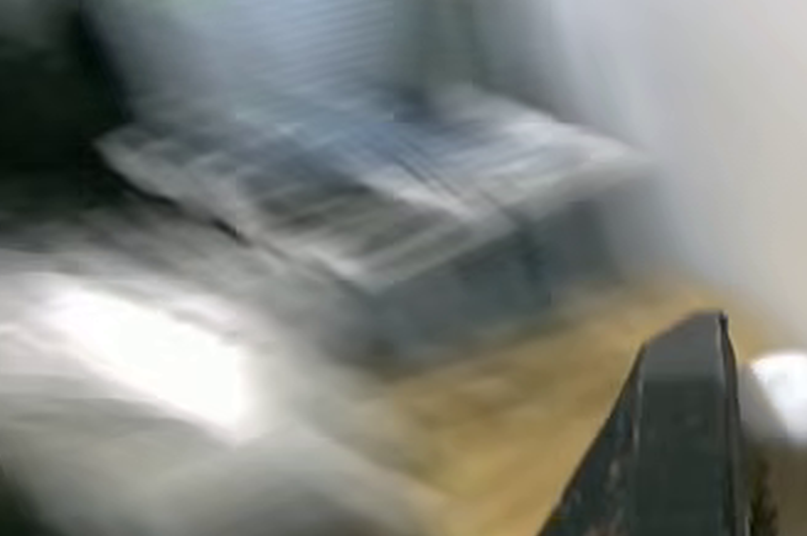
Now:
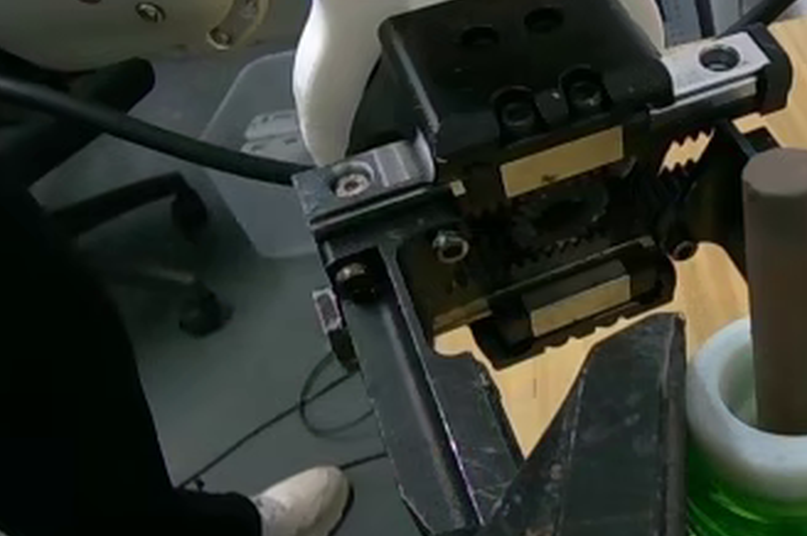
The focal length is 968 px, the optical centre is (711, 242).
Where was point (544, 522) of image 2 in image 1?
on the gripper
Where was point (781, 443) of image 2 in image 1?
moved
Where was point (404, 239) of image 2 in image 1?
moved
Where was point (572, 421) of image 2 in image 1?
on the gripper
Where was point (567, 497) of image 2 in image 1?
on the gripper
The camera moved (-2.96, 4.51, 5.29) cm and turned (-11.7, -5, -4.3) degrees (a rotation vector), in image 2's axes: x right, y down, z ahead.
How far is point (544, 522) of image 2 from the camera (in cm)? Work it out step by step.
Same point in image 1: it moves with the camera, so can't triangulate
Depth ≈ 6.7 cm
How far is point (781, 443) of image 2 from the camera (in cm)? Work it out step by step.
Same point in image 1: it moved, so can't triangulate
Depth ≈ 8.6 cm
